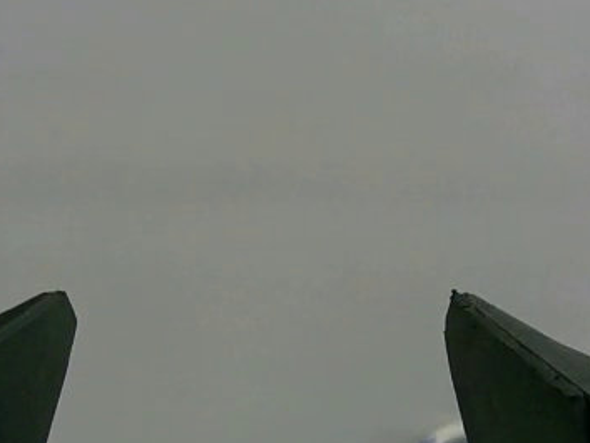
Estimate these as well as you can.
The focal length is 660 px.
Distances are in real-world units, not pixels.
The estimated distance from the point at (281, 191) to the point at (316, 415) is 0.28 metres.
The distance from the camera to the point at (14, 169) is 0.69 metres.
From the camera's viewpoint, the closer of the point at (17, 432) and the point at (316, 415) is the point at (17, 432).
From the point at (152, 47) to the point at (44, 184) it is 0.19 metres.
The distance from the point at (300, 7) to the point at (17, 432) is 0.60 metres.
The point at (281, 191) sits 0.71 metres from the camera.
